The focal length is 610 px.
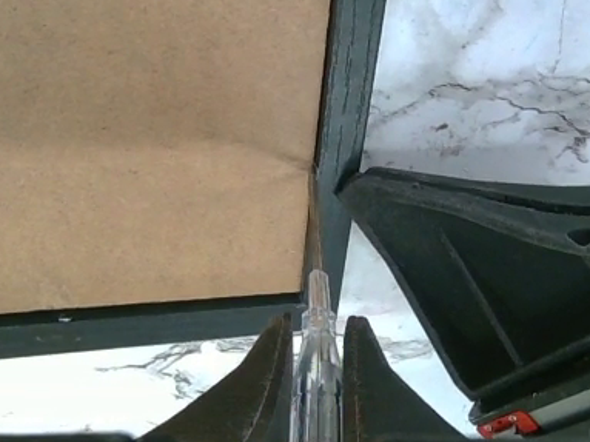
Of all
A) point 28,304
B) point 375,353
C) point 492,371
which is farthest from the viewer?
point 28,304

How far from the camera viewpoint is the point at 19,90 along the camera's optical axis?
0.175 meters

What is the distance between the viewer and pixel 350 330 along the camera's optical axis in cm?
12.6

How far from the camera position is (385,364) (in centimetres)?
10.6

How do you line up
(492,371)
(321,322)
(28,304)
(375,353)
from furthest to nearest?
(28,304) → (492,371) → (321,322) → (375,353)

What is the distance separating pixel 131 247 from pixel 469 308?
0.373 ft

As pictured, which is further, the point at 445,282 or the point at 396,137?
the point at 396,137

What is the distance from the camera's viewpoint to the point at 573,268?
0.519 feet

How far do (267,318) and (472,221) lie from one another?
0.096 m

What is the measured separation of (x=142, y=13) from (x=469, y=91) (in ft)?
0.369

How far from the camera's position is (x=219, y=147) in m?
0.196

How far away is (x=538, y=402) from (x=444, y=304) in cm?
4.4

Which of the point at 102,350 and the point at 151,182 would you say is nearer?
the point at 151,182

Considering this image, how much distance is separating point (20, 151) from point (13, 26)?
36 millimetres

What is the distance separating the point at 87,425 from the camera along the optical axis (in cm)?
26.2

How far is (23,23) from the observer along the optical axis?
0.166 meters

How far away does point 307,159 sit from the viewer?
0.205 m

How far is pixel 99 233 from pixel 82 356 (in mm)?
65

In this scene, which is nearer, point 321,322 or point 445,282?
point 321,322

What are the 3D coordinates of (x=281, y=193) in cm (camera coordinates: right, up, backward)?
(-0.4, 0.9, -21.0)

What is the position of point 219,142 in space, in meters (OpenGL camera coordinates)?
(-0.023, 0.025, -0.195)

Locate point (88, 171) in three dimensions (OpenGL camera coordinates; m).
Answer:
(-0.063, 0.015, -0.191)

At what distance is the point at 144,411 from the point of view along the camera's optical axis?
0.869 ft
